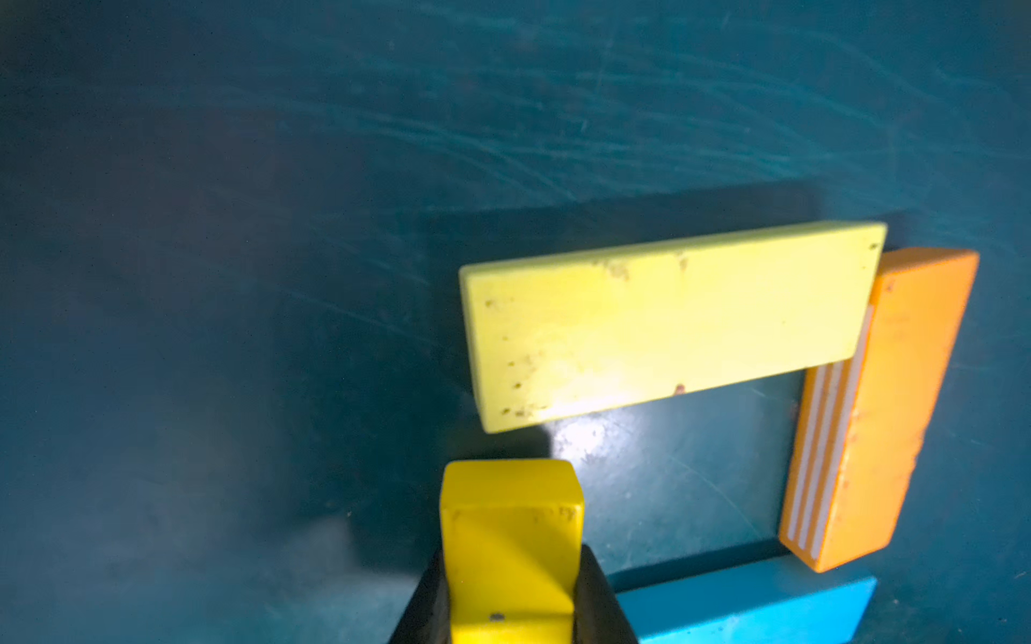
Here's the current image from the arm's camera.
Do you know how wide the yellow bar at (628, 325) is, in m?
0.029 meters
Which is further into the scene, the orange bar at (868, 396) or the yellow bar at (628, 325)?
the orange bar
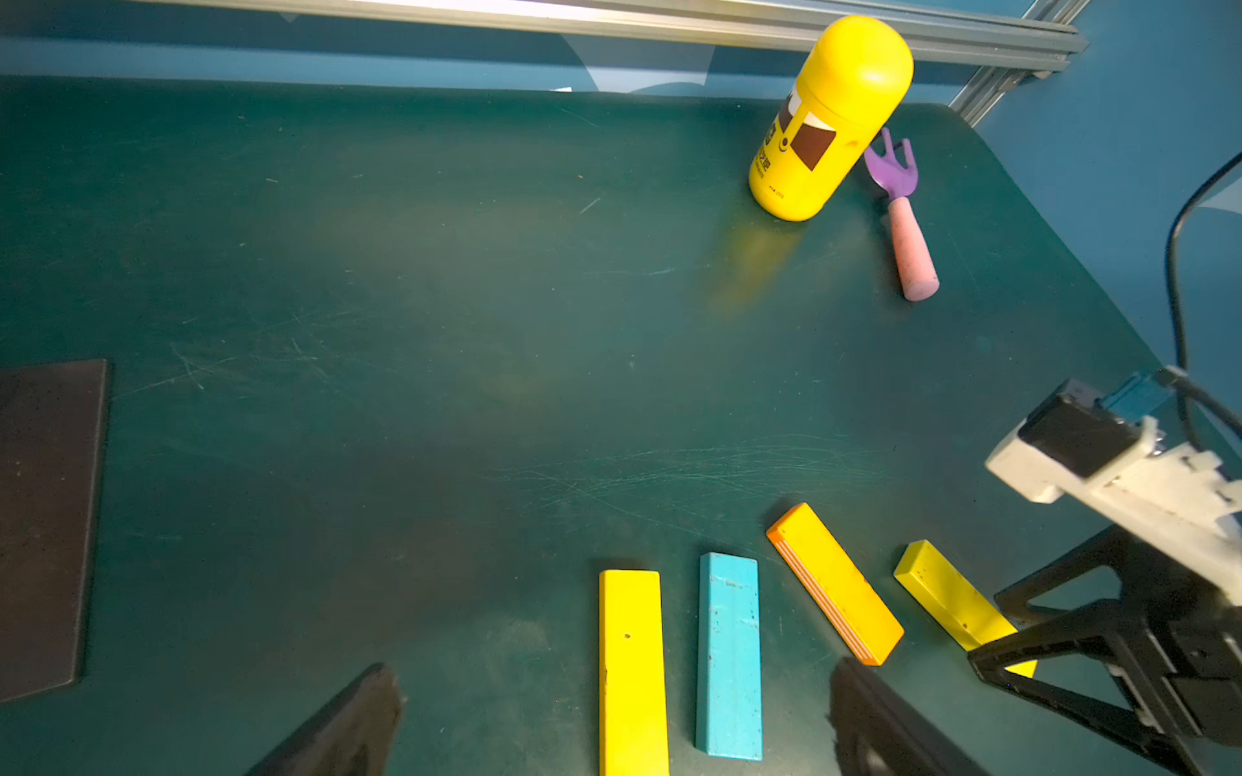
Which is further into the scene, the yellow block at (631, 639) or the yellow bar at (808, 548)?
the yellow bar
